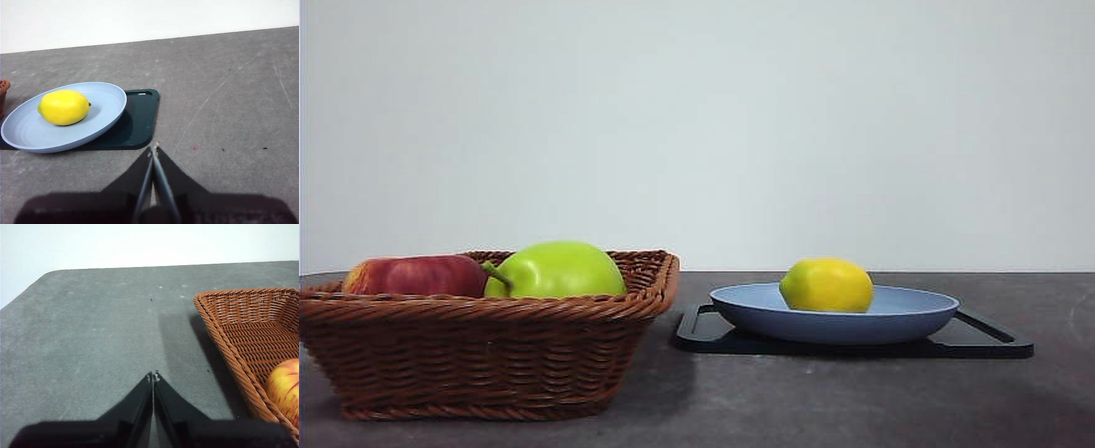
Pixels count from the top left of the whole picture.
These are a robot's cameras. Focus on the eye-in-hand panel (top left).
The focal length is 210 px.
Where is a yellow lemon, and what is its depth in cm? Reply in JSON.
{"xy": [63, 107], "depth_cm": 32.4}
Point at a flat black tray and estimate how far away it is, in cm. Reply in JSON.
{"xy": [136, 124], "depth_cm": 34.2}
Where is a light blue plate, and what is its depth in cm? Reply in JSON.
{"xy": [28, 132], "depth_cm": 34.2}
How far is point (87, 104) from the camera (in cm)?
34.8
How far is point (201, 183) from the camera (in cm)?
24.2
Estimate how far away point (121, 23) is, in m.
0.709
